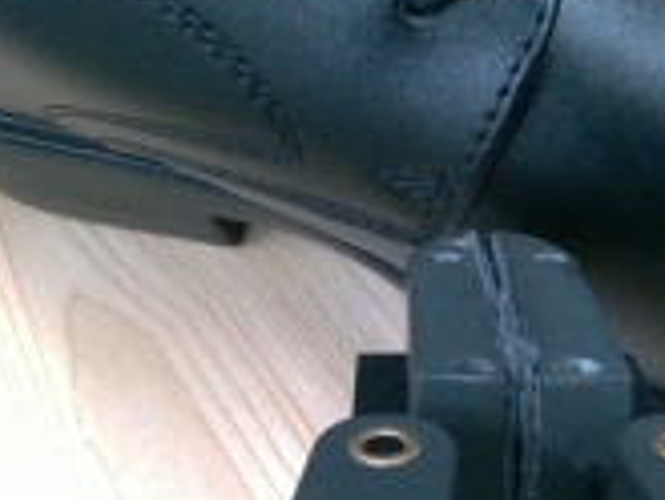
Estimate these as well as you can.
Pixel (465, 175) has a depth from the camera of 11cm.
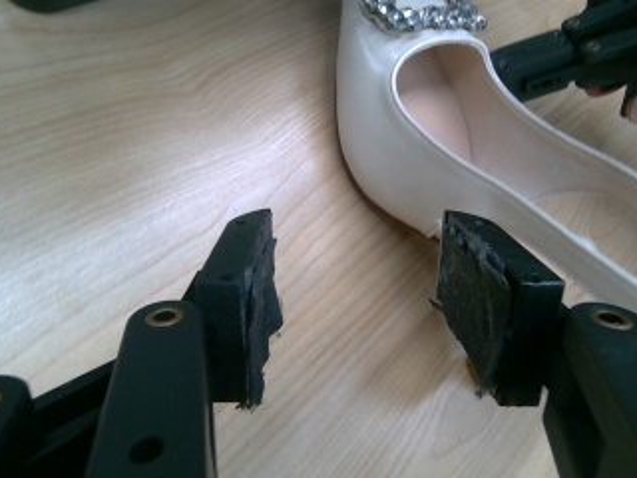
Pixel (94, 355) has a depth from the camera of 13cm.
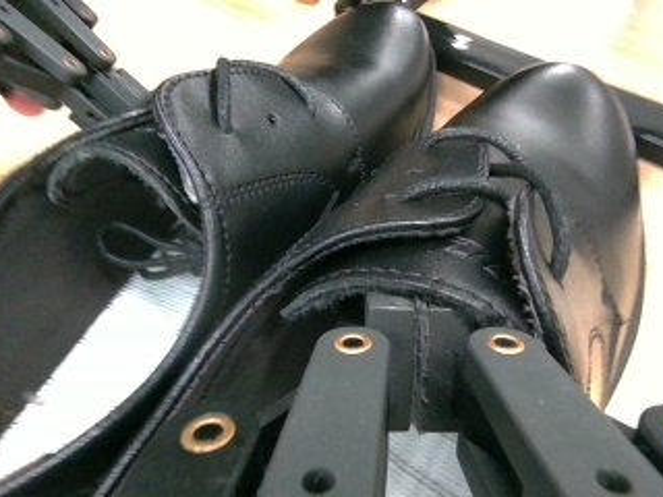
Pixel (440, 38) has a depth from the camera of 26cm.
